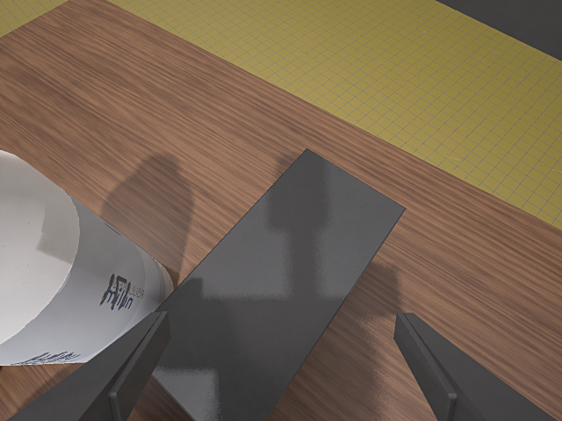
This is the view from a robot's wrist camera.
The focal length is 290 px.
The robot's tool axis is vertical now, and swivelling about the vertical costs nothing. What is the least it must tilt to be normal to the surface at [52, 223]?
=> 90 deg.
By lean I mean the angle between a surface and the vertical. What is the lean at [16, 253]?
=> 29 deg.
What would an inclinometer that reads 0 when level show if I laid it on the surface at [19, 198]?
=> 61 deg.
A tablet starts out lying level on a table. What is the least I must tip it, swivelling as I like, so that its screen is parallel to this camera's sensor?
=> 27 deg.
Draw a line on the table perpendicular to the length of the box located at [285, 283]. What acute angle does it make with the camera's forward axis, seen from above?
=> 52 deg.
